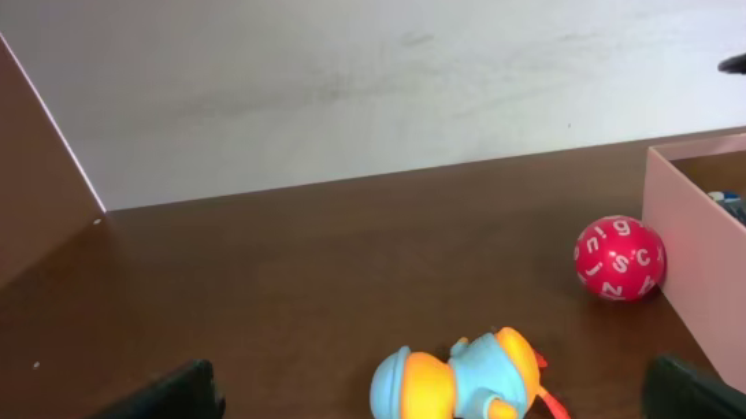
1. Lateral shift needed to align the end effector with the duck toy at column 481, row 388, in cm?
Right: 2.6 cm.
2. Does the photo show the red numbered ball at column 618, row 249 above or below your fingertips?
Above.
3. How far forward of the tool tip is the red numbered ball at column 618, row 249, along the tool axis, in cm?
20.8 cm.
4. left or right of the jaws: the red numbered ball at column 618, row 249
Right.
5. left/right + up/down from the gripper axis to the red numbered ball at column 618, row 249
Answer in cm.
Right: 13.1 cm, then down: 8.5 cm.
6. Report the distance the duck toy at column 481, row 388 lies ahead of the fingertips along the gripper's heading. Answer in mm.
112 mm.
